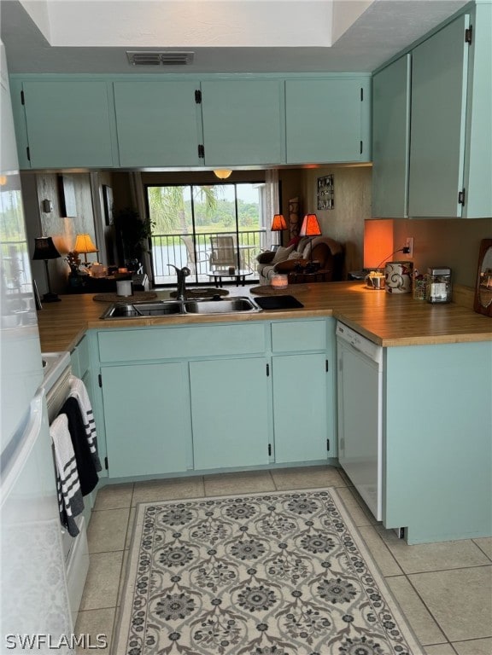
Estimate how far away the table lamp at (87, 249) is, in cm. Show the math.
Endpoints: (77, 234), (93, 254)
Real size ≈ 27.0 cm
Size in pixels = √((93 − 77)² + (254 − 234)²) = 26 px
Focal length ≈ 540 px
Depth = focal length × real size / size in pixels = 540 × 27.0 / 26 = 560.8 cm
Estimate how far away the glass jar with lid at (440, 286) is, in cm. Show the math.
Endpoints: (439, 267), (439, 303)
Real size ≈ 18.8 cm
Size in pixels = 303 − 267 = 36 px
Depth = focal length × real size / size in pixels = 540 × 18.8 / 36 = 282.0 cm
